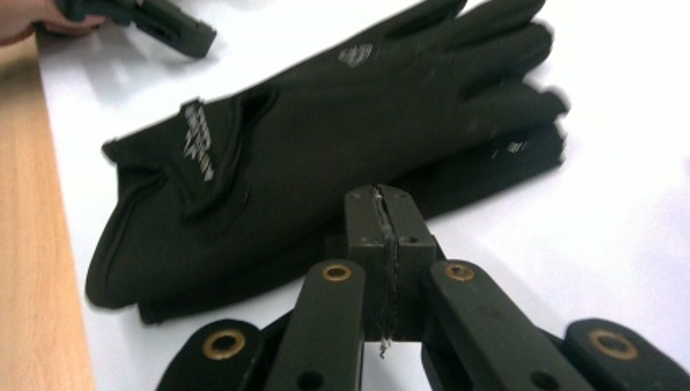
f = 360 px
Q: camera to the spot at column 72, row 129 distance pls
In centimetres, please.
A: 20.2 centimetres, roughly.
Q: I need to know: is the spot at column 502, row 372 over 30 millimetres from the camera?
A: Yes
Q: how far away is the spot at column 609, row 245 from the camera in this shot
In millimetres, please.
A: Roughly 130 millimetres from the viewpoint.
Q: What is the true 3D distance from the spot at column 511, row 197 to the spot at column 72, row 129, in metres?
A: Around 0.235 metres.
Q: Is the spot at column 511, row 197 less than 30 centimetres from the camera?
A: Yes
